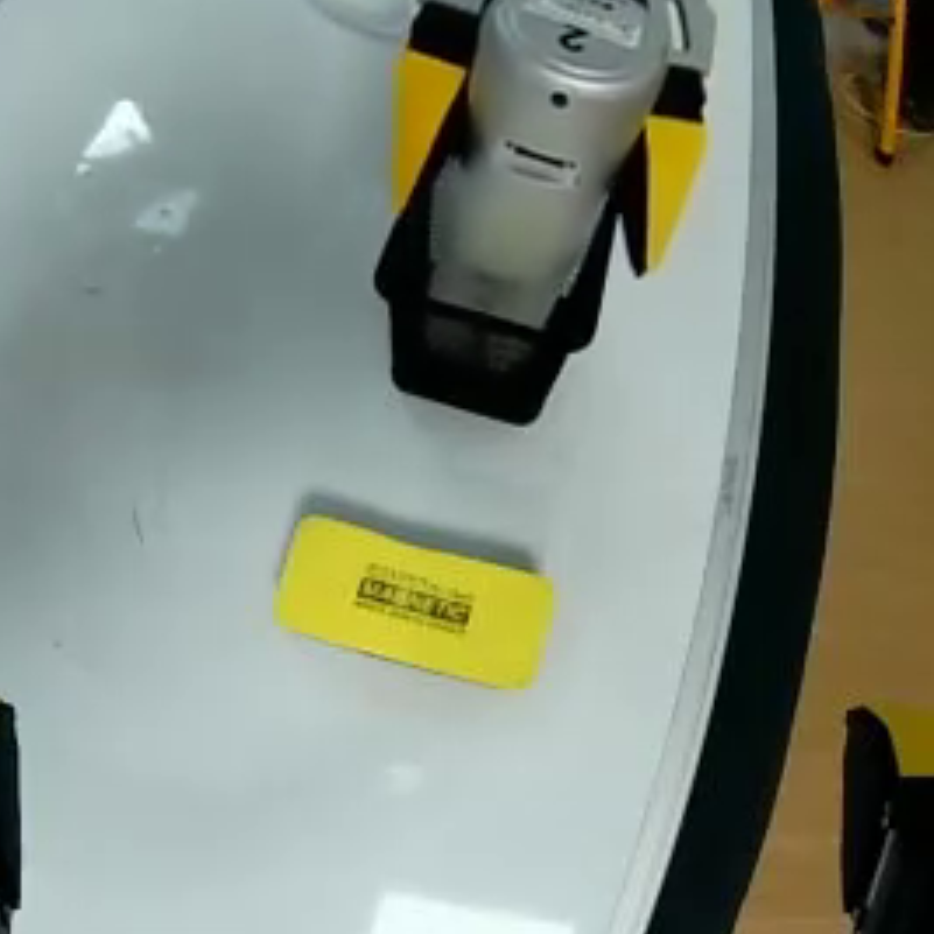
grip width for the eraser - 47 millimeters.
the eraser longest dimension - 110 millimeters.
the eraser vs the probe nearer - The probe.
